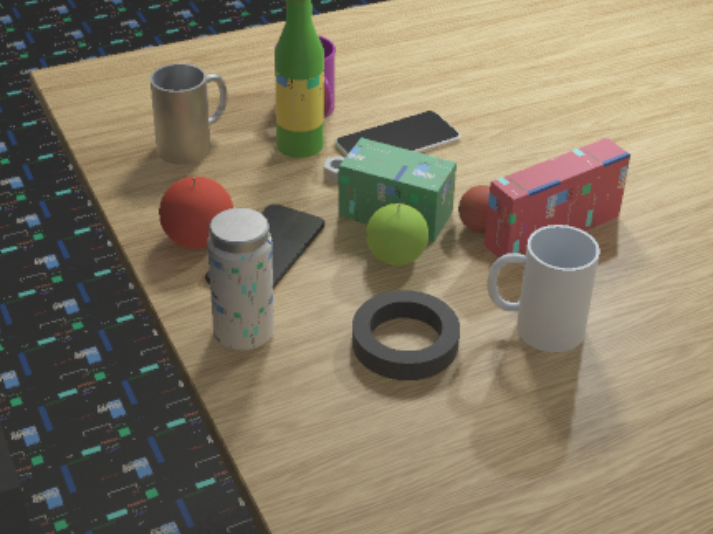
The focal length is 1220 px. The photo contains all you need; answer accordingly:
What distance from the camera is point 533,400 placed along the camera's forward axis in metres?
1.23

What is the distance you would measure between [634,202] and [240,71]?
58.4cm

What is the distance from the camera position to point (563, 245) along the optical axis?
4.202ft

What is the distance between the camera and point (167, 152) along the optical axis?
152.6 cm

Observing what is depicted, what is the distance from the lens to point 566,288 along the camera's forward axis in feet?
4.02

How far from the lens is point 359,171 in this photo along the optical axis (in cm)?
140.3

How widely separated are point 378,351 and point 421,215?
19.6 centimetres

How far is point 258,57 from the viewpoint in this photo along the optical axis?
174.3cm

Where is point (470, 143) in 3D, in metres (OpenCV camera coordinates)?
(0.149, -0.162, 1.585)

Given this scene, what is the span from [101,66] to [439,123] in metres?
0.48

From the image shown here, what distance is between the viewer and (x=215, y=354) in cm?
127.3

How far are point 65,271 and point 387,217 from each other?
1477mm

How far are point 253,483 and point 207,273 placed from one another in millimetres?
297

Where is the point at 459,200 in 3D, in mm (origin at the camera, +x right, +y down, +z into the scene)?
(125, -81, 1487)

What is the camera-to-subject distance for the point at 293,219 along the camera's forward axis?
1.44 metres

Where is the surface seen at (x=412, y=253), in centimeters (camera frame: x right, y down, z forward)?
(6.3, -1.5, 135.8)

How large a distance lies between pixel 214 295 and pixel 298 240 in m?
0.19

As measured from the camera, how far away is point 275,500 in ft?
3.70
